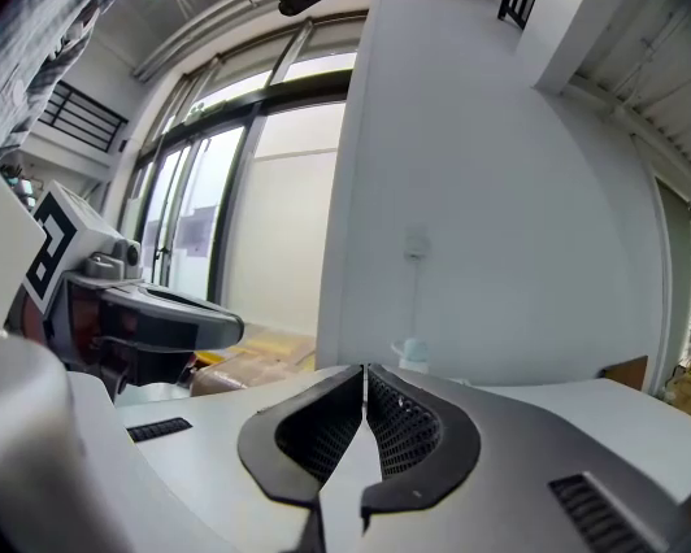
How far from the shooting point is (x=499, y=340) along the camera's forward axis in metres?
0.612

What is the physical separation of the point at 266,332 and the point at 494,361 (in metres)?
1.360

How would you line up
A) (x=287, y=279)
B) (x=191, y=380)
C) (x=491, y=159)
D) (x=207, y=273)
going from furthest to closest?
(x=207, y=273) > (x=287, y=279) > (x=491, y=159) > (x=191, y=380)

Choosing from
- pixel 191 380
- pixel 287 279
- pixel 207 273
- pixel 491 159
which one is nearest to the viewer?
pixel 191 380

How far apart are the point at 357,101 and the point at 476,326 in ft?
4.013

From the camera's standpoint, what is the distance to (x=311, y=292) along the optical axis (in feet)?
3.909

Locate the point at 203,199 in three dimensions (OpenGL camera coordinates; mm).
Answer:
(-1274, 672, -1490)

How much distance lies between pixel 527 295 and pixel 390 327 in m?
0.577

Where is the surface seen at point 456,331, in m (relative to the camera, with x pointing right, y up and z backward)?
(0.416, -0.212, -0.662)

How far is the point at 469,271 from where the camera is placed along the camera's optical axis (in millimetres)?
668

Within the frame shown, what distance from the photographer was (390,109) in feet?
2.626

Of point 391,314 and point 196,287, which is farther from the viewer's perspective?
point 196,287

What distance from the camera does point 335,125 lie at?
1263 millimetres

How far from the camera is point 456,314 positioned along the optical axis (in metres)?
0.668

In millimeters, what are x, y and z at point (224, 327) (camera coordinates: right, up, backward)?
(-89, -37, -131)

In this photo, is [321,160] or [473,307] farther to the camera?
[321,160]

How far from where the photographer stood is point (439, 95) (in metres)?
0.741

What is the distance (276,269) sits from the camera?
1271mm

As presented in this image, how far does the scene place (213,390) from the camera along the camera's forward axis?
0.574 m

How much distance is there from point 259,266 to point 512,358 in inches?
58.81

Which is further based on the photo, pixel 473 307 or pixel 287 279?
pixel 287 279

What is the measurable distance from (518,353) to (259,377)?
39.60 inches

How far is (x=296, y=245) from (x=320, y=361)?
746 mm
